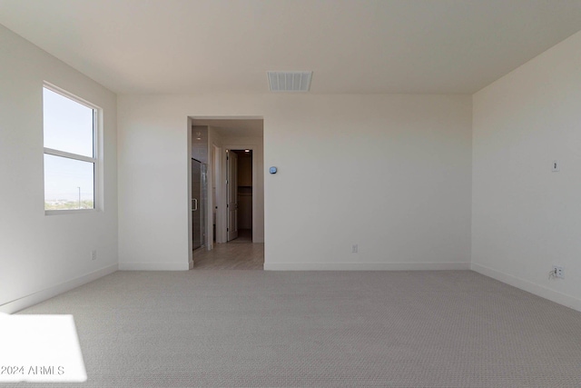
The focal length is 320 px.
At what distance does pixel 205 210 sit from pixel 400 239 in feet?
13.0

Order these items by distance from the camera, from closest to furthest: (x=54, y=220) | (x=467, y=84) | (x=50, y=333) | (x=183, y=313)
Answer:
(x=50, y=333) → (x=183, y=313) → (x=54, y=220) → (x=467, y=84)

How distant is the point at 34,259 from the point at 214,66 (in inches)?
110

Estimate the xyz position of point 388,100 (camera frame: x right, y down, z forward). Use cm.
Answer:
(147, -140, 484)

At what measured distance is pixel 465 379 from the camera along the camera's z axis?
1921mm

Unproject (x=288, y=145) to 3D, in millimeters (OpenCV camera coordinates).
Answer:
(-34, -720, 4840)

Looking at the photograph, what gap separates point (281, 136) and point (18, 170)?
3091mm

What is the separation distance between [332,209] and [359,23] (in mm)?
2645

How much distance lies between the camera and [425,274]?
14.8ft

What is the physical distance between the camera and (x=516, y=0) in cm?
251

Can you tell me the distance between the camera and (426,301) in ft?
11.0

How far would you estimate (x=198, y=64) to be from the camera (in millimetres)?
3713

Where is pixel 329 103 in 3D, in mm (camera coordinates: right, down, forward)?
(576, -1356, 4832)

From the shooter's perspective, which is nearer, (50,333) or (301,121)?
(50,333)

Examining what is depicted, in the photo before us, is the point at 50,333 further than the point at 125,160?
No

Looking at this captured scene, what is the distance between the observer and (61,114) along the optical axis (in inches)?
148

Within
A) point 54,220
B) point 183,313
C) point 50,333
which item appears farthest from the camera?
point 54,220

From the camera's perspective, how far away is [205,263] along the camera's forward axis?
17.6 feet

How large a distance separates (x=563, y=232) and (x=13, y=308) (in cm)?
539

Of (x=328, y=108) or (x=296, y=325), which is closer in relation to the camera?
(x=296, y=325)

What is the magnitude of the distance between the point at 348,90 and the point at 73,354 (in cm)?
423

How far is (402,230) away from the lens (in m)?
4.83

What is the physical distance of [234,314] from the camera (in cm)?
297
